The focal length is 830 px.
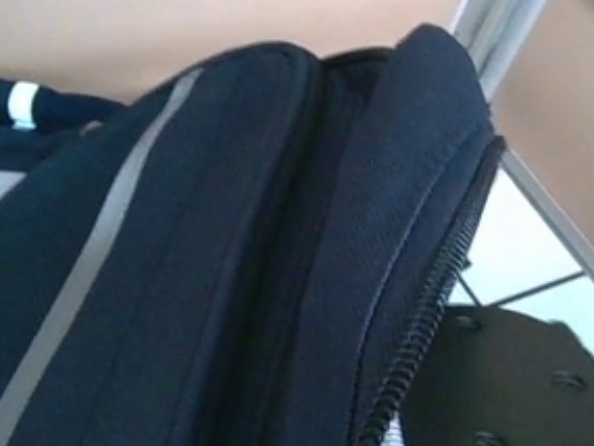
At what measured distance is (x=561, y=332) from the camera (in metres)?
0.186

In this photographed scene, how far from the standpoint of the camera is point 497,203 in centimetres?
56.0

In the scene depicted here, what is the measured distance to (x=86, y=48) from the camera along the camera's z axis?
0.507 m

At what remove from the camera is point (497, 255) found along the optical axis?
0.527m

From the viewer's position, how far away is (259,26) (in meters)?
0.563

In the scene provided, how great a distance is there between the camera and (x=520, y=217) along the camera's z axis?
1.825 ft

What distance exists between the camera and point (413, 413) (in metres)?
0.167

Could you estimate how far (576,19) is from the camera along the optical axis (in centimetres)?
60.7

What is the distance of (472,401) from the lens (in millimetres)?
167
